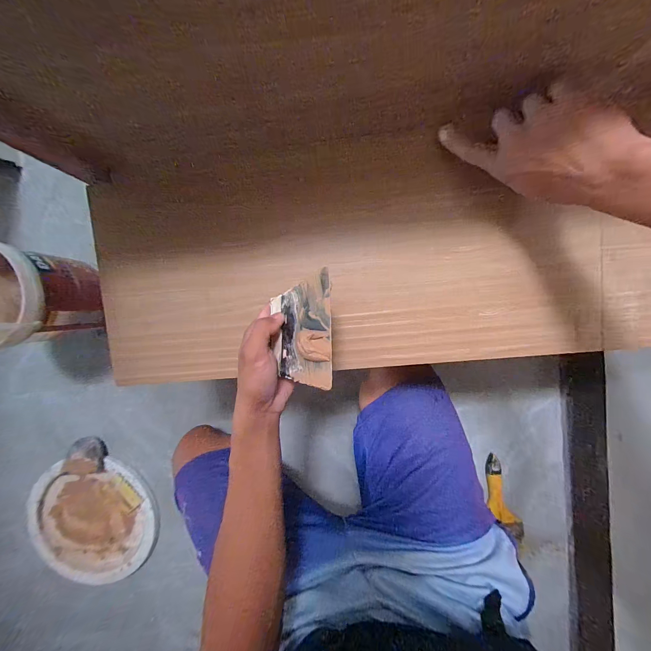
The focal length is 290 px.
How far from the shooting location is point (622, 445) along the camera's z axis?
0.505 meters

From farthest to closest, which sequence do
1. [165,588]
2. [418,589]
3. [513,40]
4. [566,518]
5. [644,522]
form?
[165,588], [566,518], [644,522], [418,589], [513,40]

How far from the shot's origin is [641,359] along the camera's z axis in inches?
17.71

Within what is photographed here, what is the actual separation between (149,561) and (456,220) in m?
0.939

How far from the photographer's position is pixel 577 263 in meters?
0.331

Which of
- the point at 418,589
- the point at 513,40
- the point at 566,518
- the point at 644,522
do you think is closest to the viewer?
the point at 513,40

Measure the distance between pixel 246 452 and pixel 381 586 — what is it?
0.860ft

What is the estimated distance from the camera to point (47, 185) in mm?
712

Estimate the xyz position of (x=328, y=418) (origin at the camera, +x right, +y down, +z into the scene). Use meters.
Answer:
(0.007, 0.214, 0.664)

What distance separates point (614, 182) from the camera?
22.4 cm

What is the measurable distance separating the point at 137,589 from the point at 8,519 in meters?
0.386

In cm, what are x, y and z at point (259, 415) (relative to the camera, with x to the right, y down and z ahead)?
(-6.9, 9.3, 30.1)

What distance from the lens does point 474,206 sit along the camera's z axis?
329 mm

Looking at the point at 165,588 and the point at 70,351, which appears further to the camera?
the point at 165,588

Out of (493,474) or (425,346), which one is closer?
(425,346)

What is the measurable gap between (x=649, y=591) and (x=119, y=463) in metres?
1.013

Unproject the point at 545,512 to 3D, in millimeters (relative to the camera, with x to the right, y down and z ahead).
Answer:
(476, 403, 625)

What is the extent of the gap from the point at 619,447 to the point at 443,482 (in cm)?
35.9

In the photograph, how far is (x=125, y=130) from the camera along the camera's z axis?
0.352m

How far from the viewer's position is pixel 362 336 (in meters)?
0.356

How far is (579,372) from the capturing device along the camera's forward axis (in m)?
0.563

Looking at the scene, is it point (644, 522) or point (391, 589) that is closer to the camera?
point (391, 589)

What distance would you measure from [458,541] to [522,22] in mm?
573
